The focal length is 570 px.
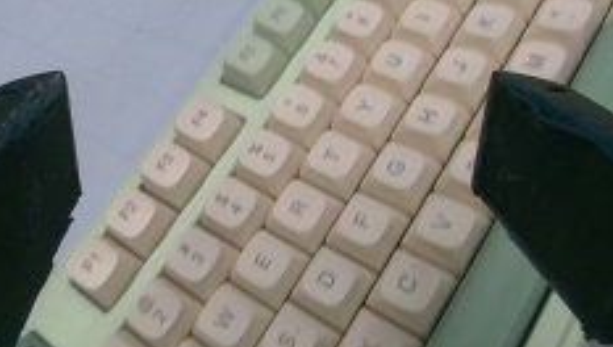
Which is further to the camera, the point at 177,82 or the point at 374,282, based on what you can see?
the point at 177,82

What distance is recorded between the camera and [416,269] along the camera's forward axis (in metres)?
0.152

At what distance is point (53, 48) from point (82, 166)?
89 mm

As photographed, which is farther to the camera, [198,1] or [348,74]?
[198,1]

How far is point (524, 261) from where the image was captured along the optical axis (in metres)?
0.147

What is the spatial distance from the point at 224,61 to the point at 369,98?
52 mm

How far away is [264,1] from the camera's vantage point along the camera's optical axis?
20.2 cm

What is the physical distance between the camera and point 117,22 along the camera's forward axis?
0.287 m

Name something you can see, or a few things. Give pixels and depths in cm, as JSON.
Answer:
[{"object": "keyboard", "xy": [345, 237], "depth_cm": 16.0}]

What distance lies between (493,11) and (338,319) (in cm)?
10.6

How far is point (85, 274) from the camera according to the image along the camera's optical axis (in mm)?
170

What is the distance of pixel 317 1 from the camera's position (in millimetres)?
202

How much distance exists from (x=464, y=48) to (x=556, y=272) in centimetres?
10.4

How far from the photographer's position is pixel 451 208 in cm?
15.7

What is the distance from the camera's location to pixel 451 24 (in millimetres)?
187

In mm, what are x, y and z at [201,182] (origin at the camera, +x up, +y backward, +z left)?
(-3, -184, 34)

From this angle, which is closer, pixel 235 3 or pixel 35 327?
pixel 35 327

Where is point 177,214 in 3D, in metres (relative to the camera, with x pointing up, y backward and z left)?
(-0.013, -0.181, 0.042)
